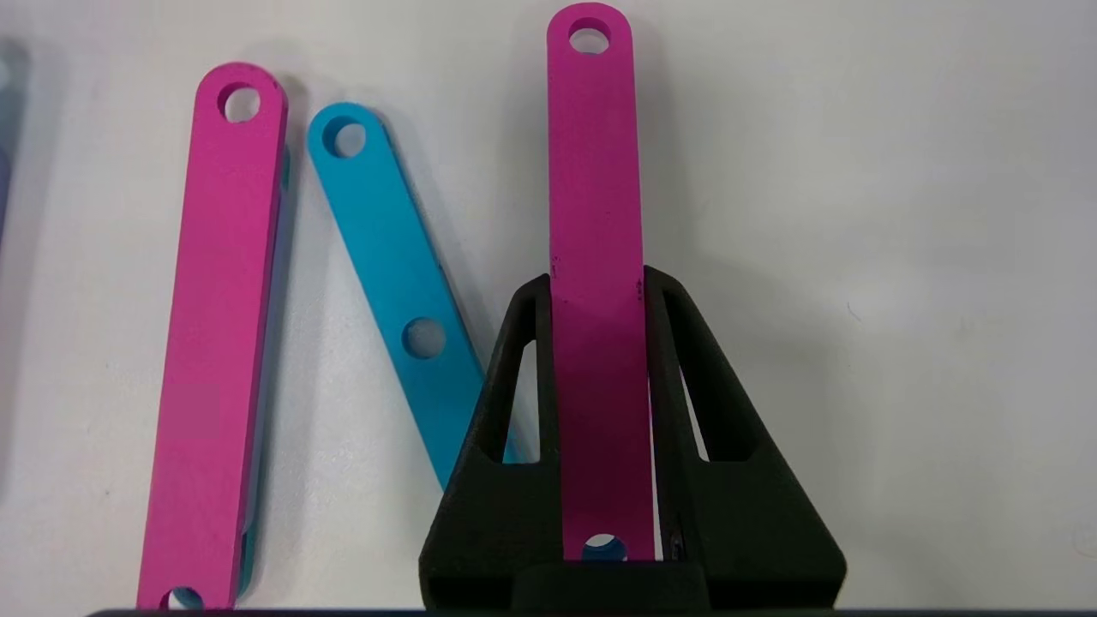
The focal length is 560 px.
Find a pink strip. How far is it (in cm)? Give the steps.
Pixel: (596, 213)
Edge pixels: (550, 284), (644, 280)
Size in pixels = √((644 - 550)² + (284 - 280)²) = 94 px
Physical size ≈ 2.0 cm
Distance from the camera = focal length × physical size / size in pixels = 560 × 2.0 / 94 = 11.9 cm
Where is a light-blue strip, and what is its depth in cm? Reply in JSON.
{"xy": [390, 284], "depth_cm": 13.0}
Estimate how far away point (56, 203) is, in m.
0.136
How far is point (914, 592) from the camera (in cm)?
13.4
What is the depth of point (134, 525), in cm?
13.3
